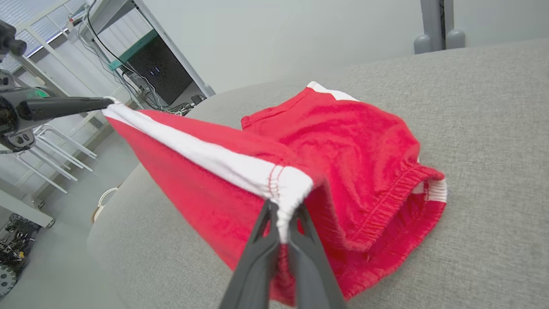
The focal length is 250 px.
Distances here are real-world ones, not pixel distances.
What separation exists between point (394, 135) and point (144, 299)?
1.120ft

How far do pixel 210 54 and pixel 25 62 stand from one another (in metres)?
2.19

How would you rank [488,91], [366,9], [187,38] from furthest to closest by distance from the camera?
1. [187,38]
2. [366,9]
3. [488,91]

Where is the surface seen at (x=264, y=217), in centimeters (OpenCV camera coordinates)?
(-0.4, 2.4, 9.1)

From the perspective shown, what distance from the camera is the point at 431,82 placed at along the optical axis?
0.970 feet

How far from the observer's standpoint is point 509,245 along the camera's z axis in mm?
147

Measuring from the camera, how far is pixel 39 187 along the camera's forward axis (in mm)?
2160

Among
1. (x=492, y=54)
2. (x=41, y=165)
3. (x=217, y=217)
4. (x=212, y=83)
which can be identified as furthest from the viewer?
(x=41, y=165)

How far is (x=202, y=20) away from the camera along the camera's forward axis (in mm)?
973

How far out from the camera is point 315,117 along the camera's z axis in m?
0.33

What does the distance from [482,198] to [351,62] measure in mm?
684

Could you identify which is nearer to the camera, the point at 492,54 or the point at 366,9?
the point at 492,54

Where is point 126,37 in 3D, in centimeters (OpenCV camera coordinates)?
(-147.0, -115.5, 256.3)

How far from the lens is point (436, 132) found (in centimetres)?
23.6

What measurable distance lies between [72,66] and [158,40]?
106.7 cm

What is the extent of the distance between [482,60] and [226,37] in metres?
0.87

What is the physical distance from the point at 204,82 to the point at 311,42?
646mm

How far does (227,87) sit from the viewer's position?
3.937 feet

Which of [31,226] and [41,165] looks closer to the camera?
[31,226]

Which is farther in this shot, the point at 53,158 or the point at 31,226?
the point at 53,158

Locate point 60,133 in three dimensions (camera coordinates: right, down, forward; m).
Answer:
(-1.884, -0.184, 2.188)

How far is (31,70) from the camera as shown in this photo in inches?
86.15

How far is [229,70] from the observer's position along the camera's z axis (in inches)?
43.47
